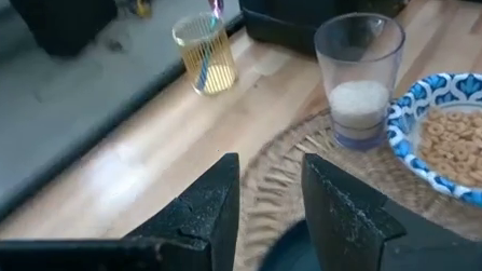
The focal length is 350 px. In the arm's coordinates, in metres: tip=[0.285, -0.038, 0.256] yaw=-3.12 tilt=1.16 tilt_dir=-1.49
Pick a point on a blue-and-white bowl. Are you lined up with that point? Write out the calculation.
Blue-and-white bowl: pixel (445, 91)
Where the gripper would land if it went straight down: below the image
Offset right in the image ≈ 0.210 m
Offset up in the image ≈ 0.252 m
Image right, in the arm's axes = (cos(yaw), sin(yaw)) = (cos(-3.12), sin(-3.12)) = (-1.000, -0.022)
Image up, in the arm's axes = (-sin(yaw), cos(yaw)) = (0.022, -1.000)
Move = offset right * image right + offset up * image up = 0.210 * (-1.000, -0.022) + 0.252 * (0.022, -1.000) = (-0.204, -0.257) m
Goal = tip + move = (0.285, -0.038) + (-0.204, -0.257) = (0.081, -0.295) m
Length of the move = sqrt((-0.204)^2 + (-0.257)^2) = 0.328 m
Lined up (within 0.02 m)? 0.328 >= 0.02, so no
